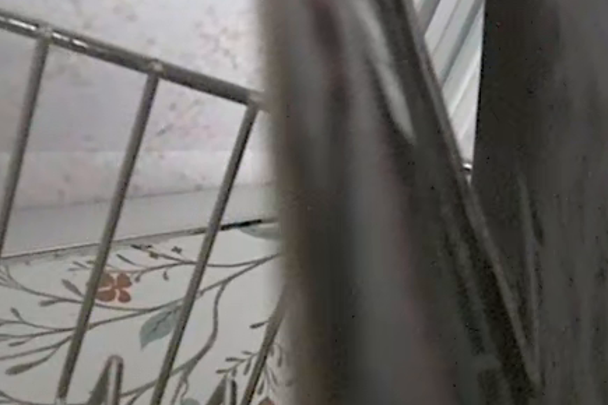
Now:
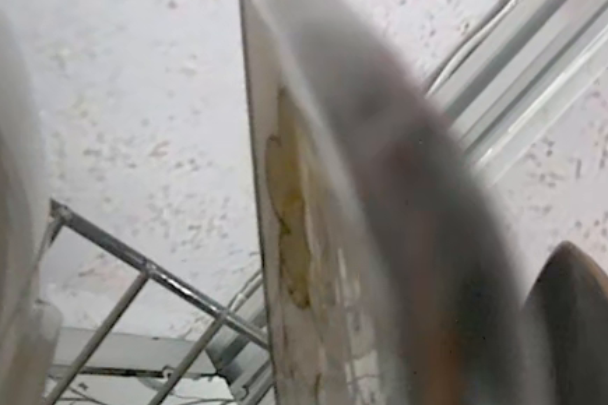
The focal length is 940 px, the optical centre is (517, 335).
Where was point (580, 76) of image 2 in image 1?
out of view
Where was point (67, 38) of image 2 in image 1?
out of view
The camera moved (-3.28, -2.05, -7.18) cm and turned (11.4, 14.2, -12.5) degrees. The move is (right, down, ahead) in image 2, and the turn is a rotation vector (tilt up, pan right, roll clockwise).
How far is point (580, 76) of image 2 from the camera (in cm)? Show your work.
Match in image 1: out of view, so can't triangulate
Estimated depth ~ 49.3 cm
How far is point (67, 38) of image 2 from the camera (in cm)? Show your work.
Match in image 1: out of view, so can't triangulate
Estimated depth ~ 34.4 cm
